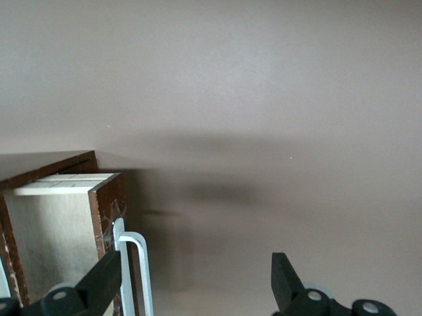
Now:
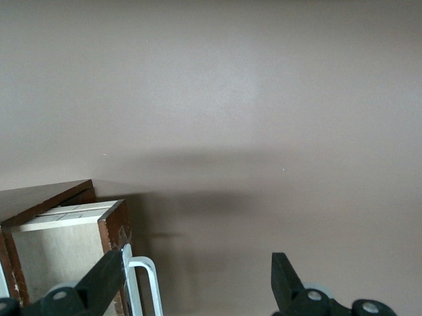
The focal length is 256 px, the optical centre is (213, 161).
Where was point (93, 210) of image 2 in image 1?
[88, 181]
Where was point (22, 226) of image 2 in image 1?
[16, 190]
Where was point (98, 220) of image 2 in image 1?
[89, 191]
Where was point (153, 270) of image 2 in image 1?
[143, 247]
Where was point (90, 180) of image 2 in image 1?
[93, 151]
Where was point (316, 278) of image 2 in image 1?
[314, 273]
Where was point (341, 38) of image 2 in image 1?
[371, 18]
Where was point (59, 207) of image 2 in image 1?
[56, 174]
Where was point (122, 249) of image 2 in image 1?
[113, 223]
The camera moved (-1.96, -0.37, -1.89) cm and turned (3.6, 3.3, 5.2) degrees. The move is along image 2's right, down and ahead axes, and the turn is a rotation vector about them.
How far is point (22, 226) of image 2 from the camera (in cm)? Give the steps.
Same point in image 1: (16, 190)
Lens distortion: small
Without the rotation = (16, 190) rotated by (-3.6, -3.3, -5.2) degrees = (-7, 228)
Shift in x = -7 − 22 = -29 px
Pixels from centre = -7 − 213 = -220 px
Depth = (focal length × move right − pixels from centre × move ahead) / shift = (256 × (-1.96) − (-220) × (-1.89)) / (-29) = (-501.76 − 415.8) / (-29) = -917.56 / (-29) = 31.6 cm
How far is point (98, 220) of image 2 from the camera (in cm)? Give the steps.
Same point in image 1: (89, 191)
Lens distortion: small
Without the rotation = (89, 191) rotated by (-3.6, -3.3, -5.2) degrees = (73, 221)
Shift in x = 73 − 98 = -25 px
Pixels from centre = 73 − 213 = -140 px
Depth = (focal length × move right − pixels from centre × move ahead) / shift = (256 × (-1.96) − (-140) × (-1.89)) / (-25) = (-501.76 − 264.6) / (-25) = -766.36 / (-25) = 30.7 cm
